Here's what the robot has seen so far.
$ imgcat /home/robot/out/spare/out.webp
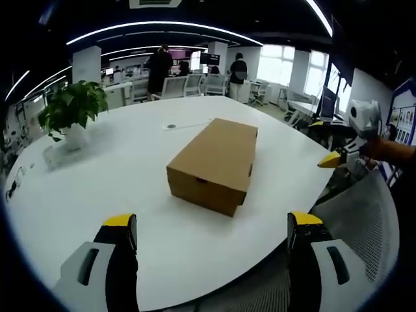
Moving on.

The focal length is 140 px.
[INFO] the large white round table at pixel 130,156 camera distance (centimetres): 40.0
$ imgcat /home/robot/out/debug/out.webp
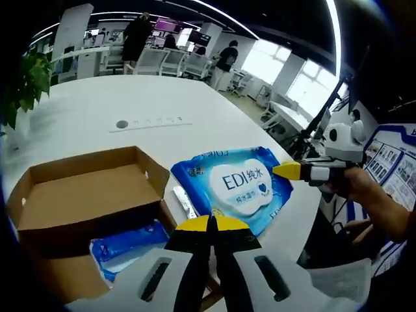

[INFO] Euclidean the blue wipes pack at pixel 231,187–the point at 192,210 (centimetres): 14.3
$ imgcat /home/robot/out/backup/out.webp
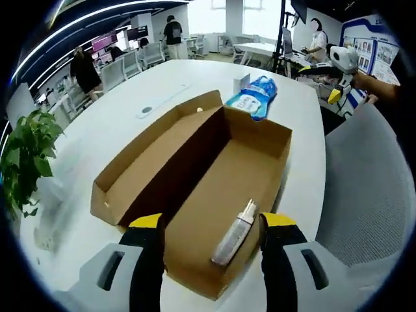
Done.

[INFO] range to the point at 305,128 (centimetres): 36.1
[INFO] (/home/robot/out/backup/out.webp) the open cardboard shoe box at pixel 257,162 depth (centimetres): 28.6
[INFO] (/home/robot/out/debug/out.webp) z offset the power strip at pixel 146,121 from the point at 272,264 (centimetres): 35.5
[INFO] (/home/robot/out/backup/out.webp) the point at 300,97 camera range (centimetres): 49.4
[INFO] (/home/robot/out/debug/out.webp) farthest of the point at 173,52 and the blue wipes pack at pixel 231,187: point at 173,52
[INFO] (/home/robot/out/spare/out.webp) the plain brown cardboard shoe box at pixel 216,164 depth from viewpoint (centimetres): 26.7
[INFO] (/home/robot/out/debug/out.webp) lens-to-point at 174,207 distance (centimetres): 25.0
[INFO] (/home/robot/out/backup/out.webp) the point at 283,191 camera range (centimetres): 24.5
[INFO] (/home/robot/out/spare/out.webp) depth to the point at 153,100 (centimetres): 206.0
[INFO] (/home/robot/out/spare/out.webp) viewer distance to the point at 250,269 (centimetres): 17.3
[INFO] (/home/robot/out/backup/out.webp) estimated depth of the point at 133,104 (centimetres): 47.8
